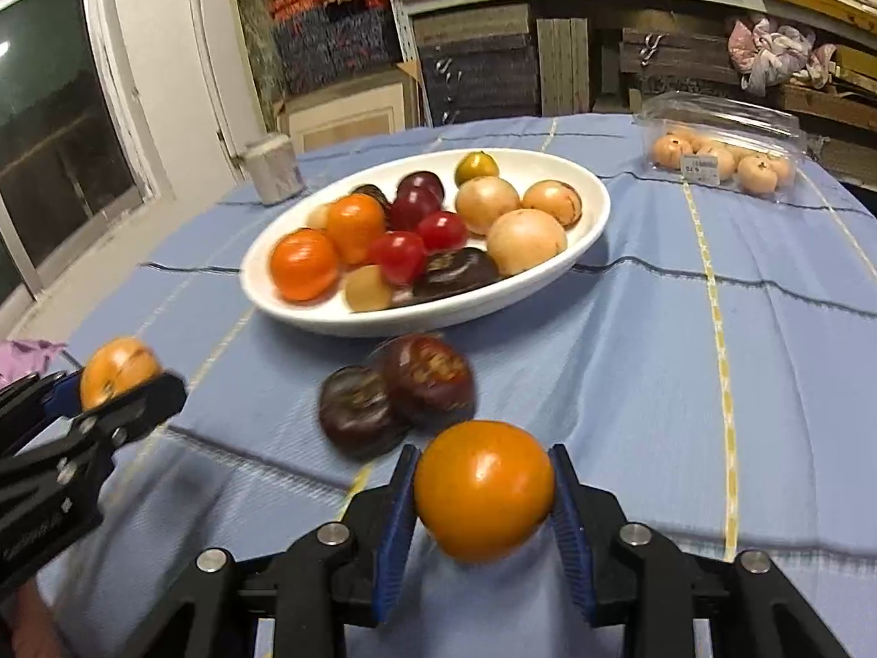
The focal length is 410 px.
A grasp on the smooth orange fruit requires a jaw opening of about 4 centimeters.
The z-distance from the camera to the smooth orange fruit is 10 centimeters.
